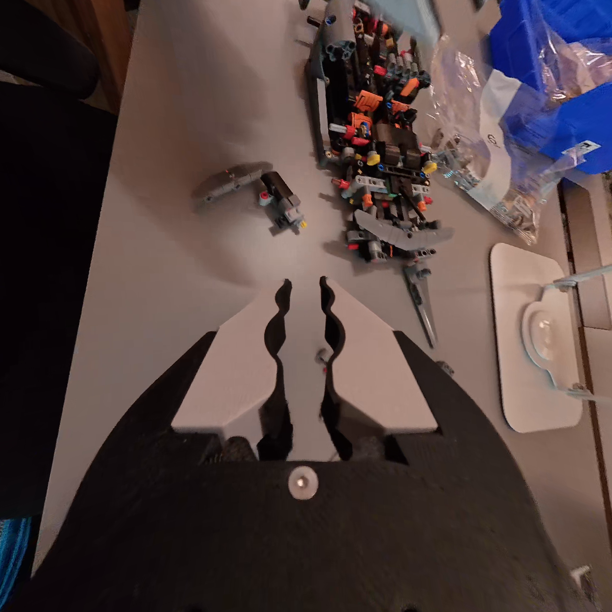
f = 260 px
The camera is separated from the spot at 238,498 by 47 mm.
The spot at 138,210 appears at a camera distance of 171 mm.
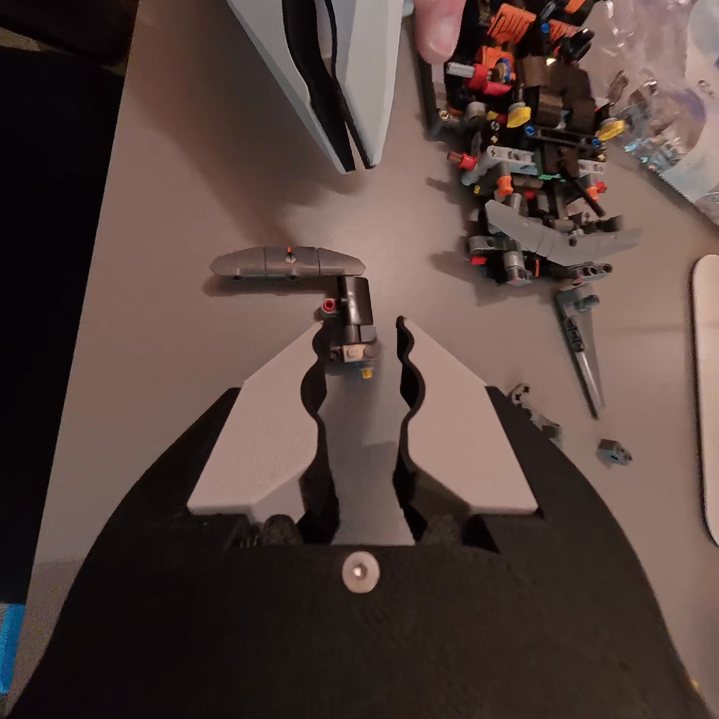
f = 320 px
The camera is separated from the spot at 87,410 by 129 mm.
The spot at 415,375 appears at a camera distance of 99 mm.
